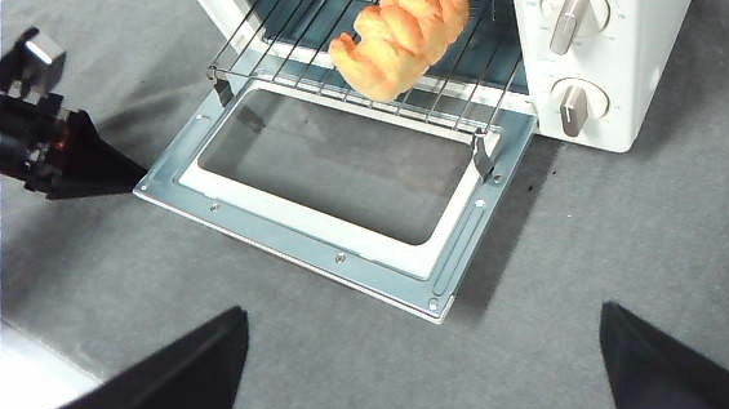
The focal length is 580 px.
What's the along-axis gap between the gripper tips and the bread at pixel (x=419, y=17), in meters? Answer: Roughly 0.296 meters.
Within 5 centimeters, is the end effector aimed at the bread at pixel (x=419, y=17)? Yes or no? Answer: Yes.
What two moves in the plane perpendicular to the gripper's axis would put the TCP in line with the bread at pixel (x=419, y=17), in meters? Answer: Left by 0.003 meters, up by 0.036 meters.
